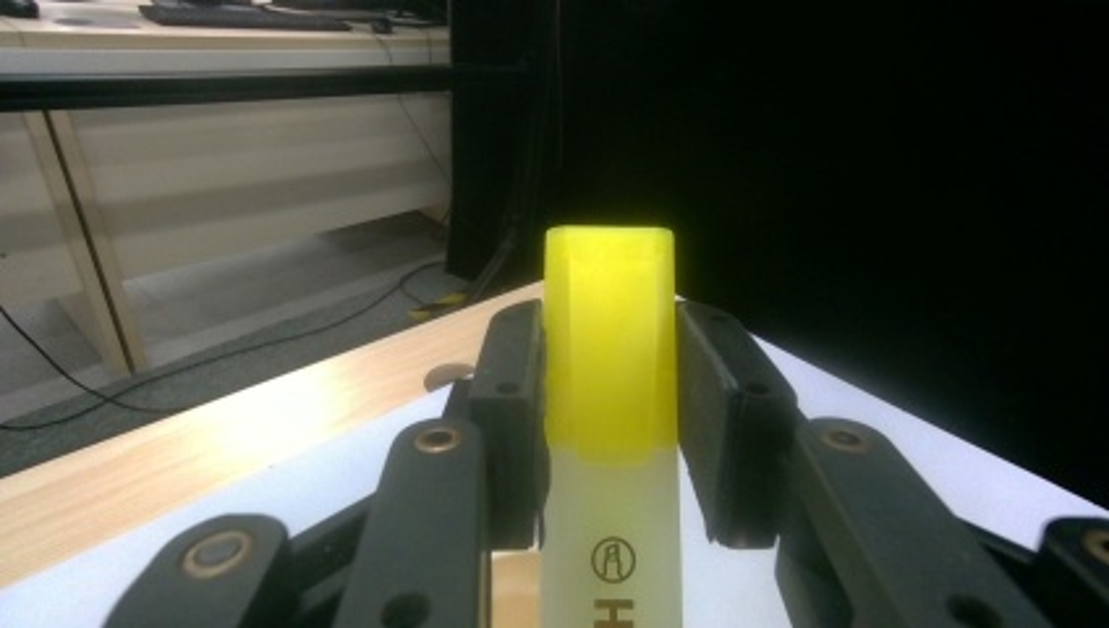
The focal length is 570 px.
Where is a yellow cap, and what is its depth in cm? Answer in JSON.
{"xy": [610, 262], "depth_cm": 9.4}
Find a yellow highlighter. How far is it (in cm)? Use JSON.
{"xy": [610, 584], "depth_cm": 8.5}
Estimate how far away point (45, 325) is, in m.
1.407
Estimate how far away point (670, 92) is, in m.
0.992
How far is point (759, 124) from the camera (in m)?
0.859
